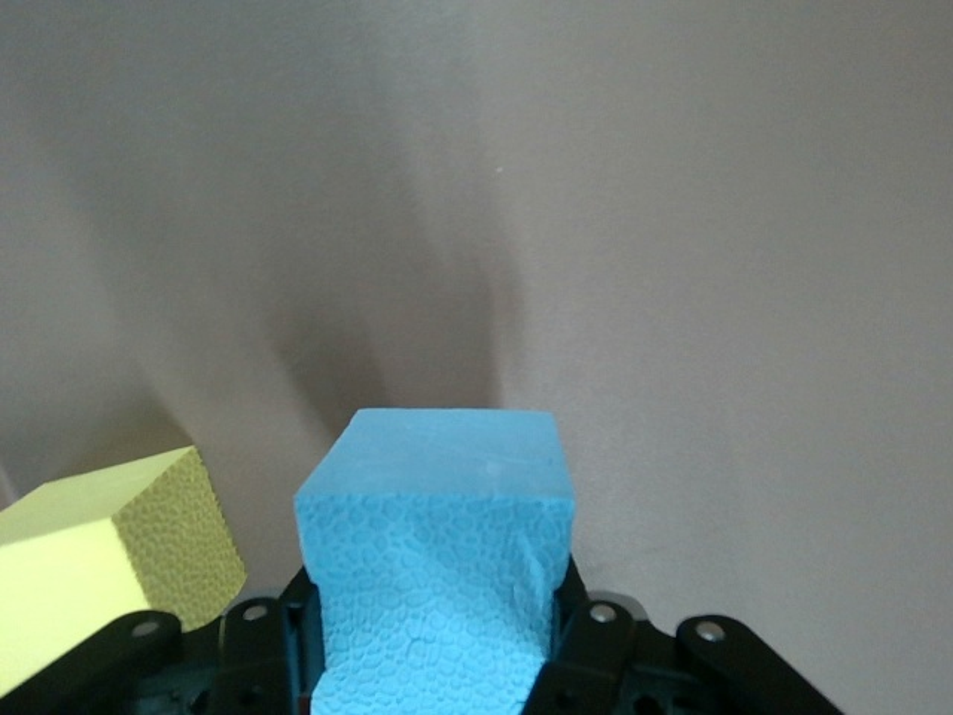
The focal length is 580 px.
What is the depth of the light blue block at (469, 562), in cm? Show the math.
True span ≈ 5.5 cm
Opposite edges: (304, 562), (566, 562)
Apparent span = 566 - 304 = 262 px
Depth = focal length * true span / apparent span = 580 * 5.5 / 262 = 12.2 cm
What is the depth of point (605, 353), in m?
0.223
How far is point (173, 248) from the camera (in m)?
0.205
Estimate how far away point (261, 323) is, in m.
0.213
